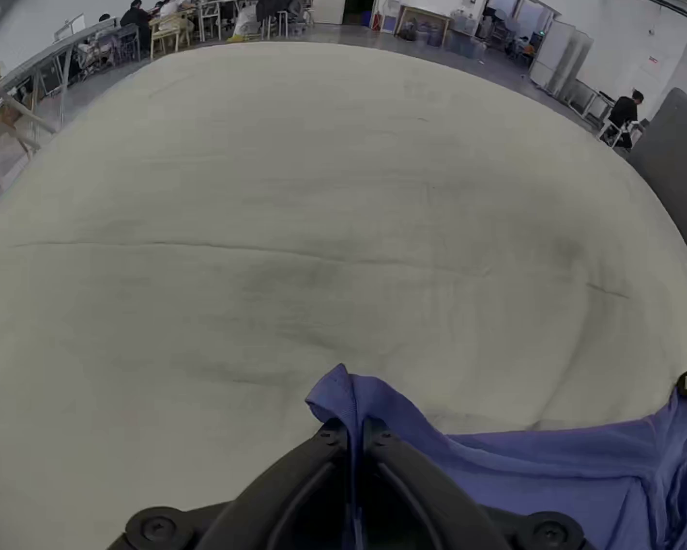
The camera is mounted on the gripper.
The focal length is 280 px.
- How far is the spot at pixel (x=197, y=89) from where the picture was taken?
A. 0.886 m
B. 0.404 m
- B.
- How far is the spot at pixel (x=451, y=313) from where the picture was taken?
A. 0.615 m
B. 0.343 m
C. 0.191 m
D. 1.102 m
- C.
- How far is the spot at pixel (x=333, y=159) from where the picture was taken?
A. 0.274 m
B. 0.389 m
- A.
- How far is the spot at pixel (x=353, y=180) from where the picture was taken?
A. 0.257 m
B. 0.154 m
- A.
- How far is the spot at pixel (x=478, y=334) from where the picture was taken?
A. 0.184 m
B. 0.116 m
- A.
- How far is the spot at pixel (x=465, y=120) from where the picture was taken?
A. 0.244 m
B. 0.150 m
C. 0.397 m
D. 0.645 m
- C.
